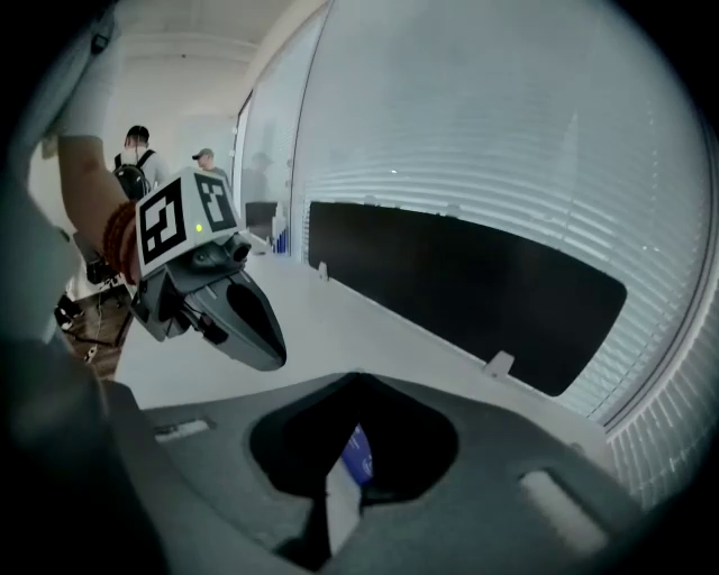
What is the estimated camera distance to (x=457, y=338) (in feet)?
1.02

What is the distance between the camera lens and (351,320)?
39.0 cm

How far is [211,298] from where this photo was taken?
0.373 ft

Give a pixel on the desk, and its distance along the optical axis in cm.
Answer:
[337, 326], 36.8 cm

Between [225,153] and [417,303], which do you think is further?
[225,153]

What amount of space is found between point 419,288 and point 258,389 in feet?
1.13

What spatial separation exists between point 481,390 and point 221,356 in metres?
0.48

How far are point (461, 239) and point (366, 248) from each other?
22.6cm

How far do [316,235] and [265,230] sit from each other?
0.50 m

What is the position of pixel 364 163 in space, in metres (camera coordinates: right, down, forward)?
(0.006, -0.330, 0.394)

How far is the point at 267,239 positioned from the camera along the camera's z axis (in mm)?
849

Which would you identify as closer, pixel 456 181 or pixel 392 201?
pixel 456 181

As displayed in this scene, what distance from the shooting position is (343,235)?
0.47 metres

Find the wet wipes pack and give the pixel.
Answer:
(355, 454)

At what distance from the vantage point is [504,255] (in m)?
0.22

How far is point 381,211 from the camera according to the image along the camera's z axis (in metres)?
0.37

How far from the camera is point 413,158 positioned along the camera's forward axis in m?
0.31

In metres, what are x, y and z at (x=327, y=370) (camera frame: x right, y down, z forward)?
(-0.057, 0.137, 0.262)

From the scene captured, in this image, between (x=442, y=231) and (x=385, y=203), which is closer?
(x=442, y=231)
